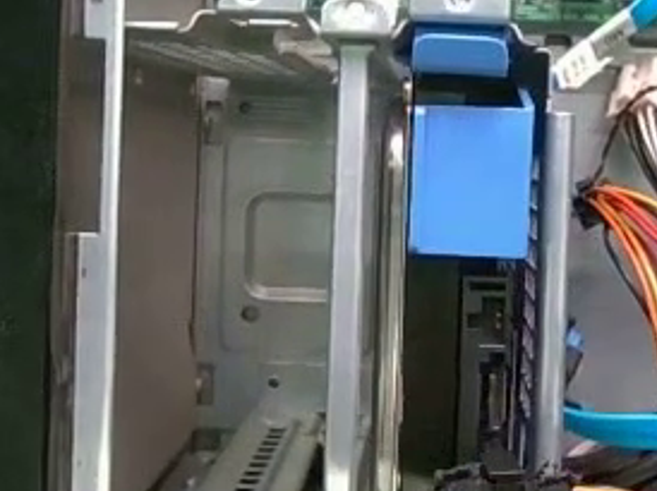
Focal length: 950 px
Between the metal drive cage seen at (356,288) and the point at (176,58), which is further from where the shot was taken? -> That's the point at (176,58).
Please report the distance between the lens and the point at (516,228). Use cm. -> It's 16.7 cm away.
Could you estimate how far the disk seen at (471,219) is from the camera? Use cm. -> It's about 16.7 cm away.
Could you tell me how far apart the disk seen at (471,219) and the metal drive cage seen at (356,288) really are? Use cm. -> My estimate is 2.5 cm.
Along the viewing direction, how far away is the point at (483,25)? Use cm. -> Somewhere near 16.4 cm.
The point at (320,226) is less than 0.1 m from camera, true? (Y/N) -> N.
